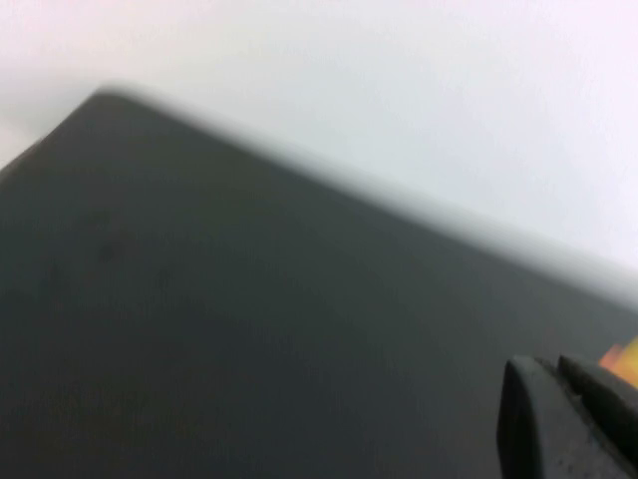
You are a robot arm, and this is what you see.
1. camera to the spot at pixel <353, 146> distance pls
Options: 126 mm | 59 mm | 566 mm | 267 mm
566 mm
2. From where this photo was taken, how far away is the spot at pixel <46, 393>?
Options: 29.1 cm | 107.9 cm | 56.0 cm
29.1 cm
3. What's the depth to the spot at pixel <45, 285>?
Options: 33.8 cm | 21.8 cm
33.8 cm
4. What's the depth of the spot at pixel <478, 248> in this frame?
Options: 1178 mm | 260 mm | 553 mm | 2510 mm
553 mm
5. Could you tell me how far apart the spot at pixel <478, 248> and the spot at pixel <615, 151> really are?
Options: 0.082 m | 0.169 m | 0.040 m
0.169 m
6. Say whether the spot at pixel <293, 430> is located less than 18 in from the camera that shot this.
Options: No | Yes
Yes
